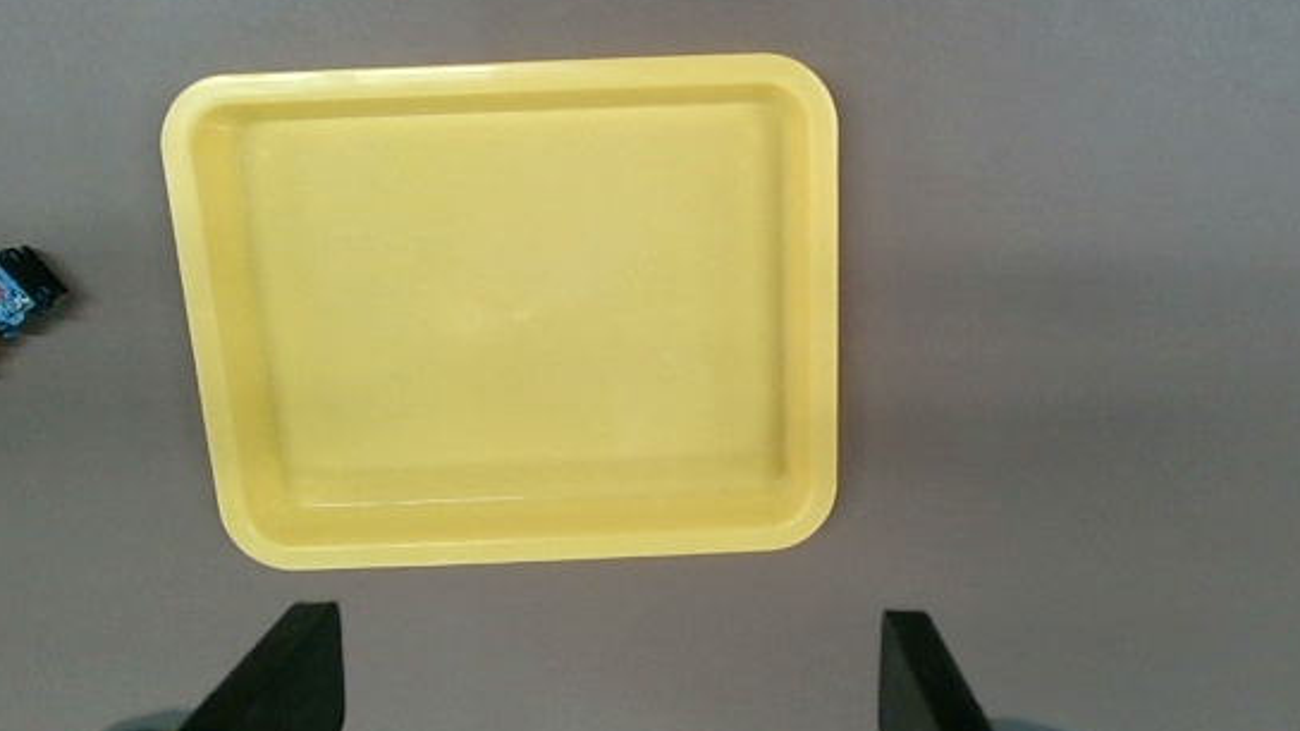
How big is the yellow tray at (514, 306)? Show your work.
Actual size ≈ 33.3 cm
Edge pixels: (189, 324), (834, 299)
Size in the image = √((834 − 189)² + (324 − 299)²) = 645 px
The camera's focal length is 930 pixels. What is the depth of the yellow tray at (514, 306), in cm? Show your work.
Depth = focal length × actual size / size in the image = 930 × 33.3 / 645 = 48.0 cm
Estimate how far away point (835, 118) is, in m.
0.458
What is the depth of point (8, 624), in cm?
54.0
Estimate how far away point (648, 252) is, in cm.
49.9
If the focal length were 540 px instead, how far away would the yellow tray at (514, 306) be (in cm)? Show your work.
Depth = focal length × actual size / size in the image = 540 × 33.3 / 645 = 27.9 cm
